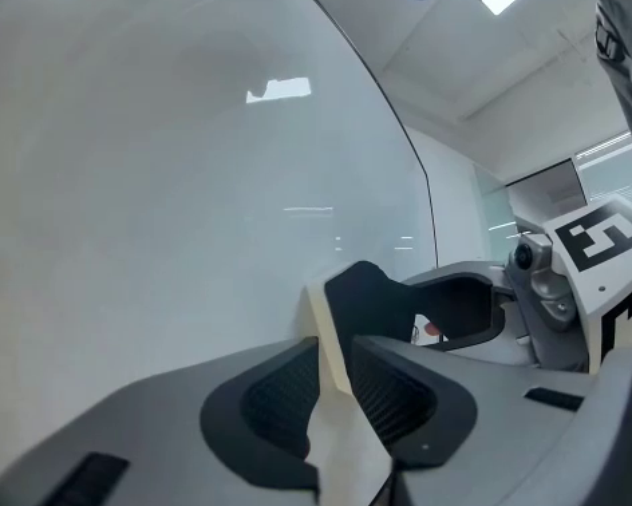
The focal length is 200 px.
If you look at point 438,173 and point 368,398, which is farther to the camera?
point 438,173

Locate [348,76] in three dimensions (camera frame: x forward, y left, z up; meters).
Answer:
(0.269, -0.048, 0.298)

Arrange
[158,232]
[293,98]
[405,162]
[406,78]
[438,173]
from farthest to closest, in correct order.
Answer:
[406,78]
[438,173]
[405,162]
[293,98]
[158,232]

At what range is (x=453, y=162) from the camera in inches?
60.98

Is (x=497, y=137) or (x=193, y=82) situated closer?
(x=193, y=82)

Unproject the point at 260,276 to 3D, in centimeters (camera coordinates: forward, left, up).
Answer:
(12.8, 3.5, -1.5)

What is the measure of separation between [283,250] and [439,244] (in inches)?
54.01

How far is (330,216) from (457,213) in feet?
5.440

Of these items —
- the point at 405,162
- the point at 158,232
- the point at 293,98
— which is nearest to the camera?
the point at 158,232

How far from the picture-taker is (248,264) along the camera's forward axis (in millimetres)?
122

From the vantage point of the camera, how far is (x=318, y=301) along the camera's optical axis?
16.0cm

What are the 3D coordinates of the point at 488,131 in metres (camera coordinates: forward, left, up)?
(1.879, -2.303, 1.640)

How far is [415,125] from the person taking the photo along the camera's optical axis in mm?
1682

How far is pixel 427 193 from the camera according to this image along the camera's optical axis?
2.595 ft

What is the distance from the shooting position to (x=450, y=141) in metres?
1.856

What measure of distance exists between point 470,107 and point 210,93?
10.805ft

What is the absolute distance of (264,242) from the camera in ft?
0.434

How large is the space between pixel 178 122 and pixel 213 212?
0.055 metres

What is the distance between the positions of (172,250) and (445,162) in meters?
2.041

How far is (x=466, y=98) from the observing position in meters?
1.732

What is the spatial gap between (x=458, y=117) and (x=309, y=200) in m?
3.224

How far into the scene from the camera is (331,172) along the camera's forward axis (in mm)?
200

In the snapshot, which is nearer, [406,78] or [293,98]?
[293,98]
